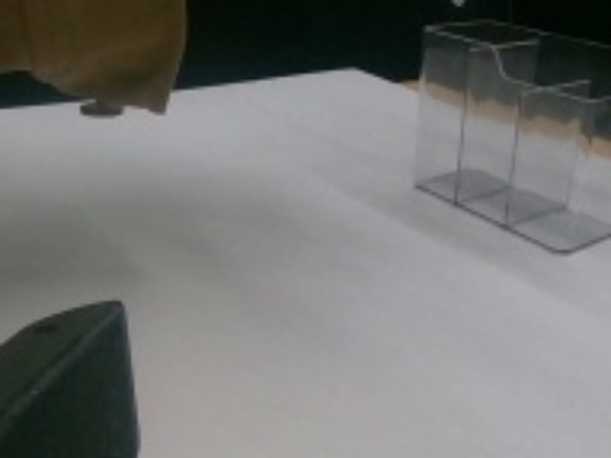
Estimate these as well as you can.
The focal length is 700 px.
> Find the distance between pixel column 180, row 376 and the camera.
Roughly 10.6 inches from the viewpoint.
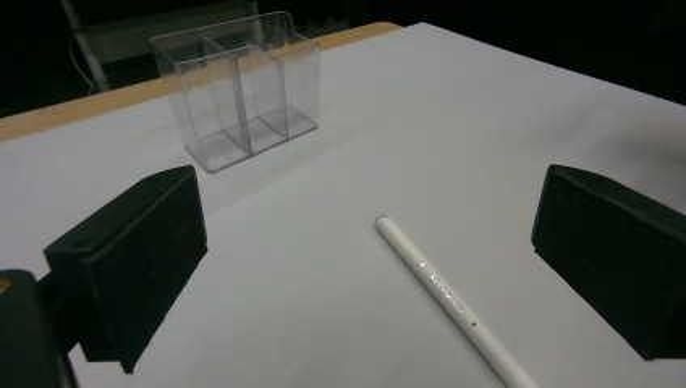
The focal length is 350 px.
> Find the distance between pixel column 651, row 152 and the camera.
Roughly 13.9 inches from the viewpoint.
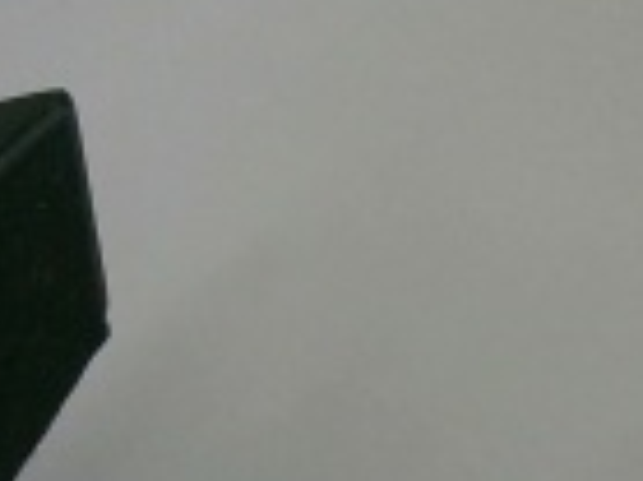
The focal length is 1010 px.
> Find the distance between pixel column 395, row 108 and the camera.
Roughly 8.7 inches from the viewpoint.
